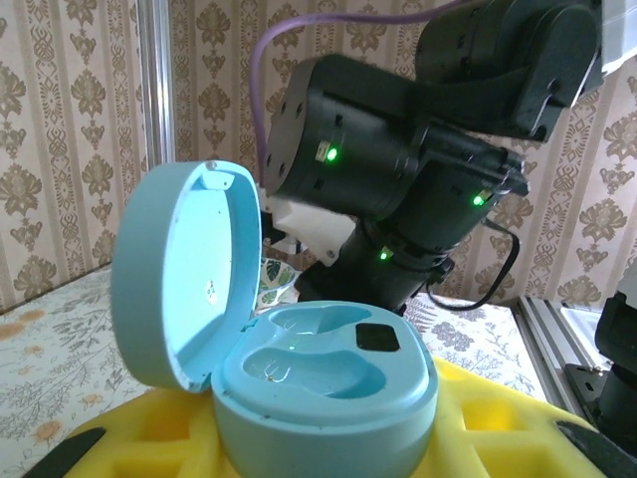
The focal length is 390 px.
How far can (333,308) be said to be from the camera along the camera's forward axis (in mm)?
94

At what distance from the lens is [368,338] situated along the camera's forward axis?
0.078m

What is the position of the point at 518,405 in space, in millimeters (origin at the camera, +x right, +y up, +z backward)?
(34, -29, -66)

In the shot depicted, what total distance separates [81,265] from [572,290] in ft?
2.813

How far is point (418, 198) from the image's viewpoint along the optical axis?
202mm

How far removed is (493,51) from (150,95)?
0.733 m

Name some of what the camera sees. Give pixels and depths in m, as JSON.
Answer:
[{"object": "open blue charging case", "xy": [328, 383], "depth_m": 0.068}]

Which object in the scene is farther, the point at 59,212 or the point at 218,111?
the point at 218,111

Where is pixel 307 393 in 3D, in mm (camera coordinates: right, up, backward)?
(-2, -23, -58)

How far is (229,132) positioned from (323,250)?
0.572 m

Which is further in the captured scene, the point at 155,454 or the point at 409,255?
the point at 409,255

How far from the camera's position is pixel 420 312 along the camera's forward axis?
619mm

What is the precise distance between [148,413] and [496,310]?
665 millimetres

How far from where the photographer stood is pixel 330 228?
265mm

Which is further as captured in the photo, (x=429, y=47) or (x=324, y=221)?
(x=324, y=221)

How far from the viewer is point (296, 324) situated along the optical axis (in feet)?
0.296

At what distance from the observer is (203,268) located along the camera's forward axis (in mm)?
84

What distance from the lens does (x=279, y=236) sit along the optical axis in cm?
27.6
